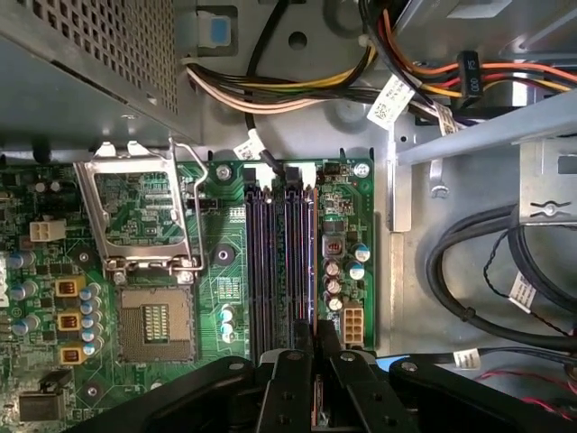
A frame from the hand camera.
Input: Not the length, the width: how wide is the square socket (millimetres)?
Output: 38
